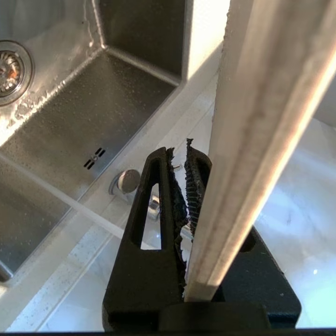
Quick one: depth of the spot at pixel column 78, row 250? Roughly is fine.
0.56 meters
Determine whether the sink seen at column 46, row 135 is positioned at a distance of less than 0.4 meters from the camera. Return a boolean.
false
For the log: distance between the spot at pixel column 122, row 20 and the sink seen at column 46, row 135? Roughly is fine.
0.27 meters
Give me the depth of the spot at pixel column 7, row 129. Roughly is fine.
0.55 meters
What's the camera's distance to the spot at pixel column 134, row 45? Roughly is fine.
0.63 meters
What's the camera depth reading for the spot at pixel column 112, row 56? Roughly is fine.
0.67 meters
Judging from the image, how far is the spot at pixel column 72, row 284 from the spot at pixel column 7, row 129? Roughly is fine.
0.32 meters
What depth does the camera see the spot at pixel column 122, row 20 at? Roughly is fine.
0.60 meters
